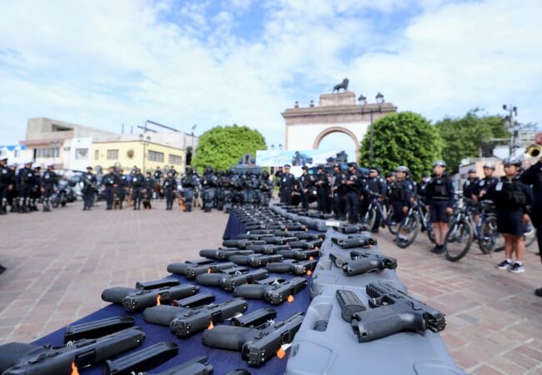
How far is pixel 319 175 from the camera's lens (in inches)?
427

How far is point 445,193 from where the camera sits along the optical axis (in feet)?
19.1

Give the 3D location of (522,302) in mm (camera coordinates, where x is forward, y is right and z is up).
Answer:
(3400, 2887, -1326)

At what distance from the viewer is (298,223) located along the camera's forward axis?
4035 millimetres

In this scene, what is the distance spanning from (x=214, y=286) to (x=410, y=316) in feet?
3.77

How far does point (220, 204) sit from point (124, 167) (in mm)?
24832

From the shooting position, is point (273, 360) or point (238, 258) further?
point (238, 258)

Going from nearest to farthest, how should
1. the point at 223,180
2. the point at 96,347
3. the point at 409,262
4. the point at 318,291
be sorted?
1. the point at 96,347
2. the point at 318,291
3. the point at 409,262
4. the point at 223,180

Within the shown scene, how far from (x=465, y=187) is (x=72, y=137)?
43.6 meters

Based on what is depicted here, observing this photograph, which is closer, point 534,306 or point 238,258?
point 238,258

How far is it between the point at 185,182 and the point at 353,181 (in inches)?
290

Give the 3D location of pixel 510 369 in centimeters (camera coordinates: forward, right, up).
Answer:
(210, 170, -129)

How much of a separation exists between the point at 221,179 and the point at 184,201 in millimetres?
1865

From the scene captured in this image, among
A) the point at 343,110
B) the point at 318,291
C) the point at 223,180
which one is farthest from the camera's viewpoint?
the point at 343,110

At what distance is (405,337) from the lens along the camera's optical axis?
1.04 metres

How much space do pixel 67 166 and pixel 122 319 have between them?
143 ft

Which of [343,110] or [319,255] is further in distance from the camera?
[343,110]

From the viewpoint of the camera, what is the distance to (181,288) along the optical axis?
1.68 metres

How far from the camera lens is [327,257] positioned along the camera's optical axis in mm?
2127

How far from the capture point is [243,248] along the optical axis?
2801 millimetres

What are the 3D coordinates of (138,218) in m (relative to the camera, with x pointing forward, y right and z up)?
(10.15, -4.56, -1.07)

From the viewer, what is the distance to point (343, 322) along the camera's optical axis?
114 centimetres

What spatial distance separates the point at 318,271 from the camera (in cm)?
186
